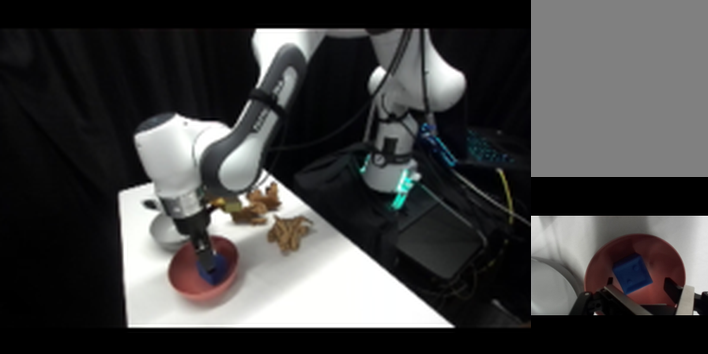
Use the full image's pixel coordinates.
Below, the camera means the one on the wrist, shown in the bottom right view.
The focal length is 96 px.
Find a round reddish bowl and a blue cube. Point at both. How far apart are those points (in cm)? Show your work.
Round reddish bowl: pixel (663, 254), depth ≈ 17.4 cm
Blue cube: pixel (632, 273), depth ≈ 17.2 cm
Difference in the image plane ≈ 6.6 cm
Depth difference = 17.4 − 17.2 = 0.2 cm
Distance = √(difference in the image plane² + depth difference²) = √(6.6² + 0.2²) = 6.6 cm
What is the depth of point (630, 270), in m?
0.171
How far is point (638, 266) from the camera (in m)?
0.169
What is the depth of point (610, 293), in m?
0.099
